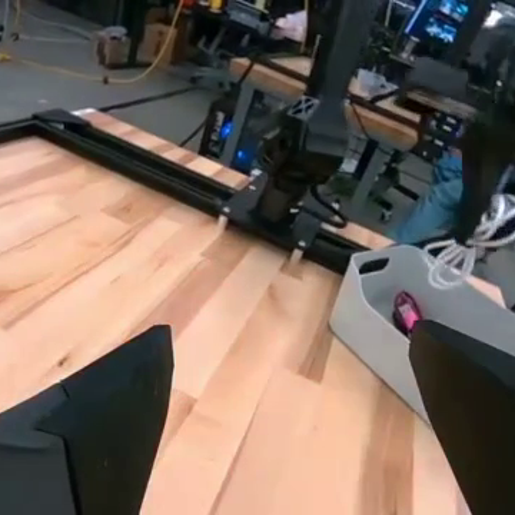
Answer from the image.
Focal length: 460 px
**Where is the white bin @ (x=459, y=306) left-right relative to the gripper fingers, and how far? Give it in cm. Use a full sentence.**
Lining my fingers up with the white bin @ (x=459, y=306) takes a sideways move of 21.7 centimeters to the right.

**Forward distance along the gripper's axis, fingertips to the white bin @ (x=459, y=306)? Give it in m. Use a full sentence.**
To be level with the white bin @ (x=459, y=306), the gripper must still advance 0.359 meters.

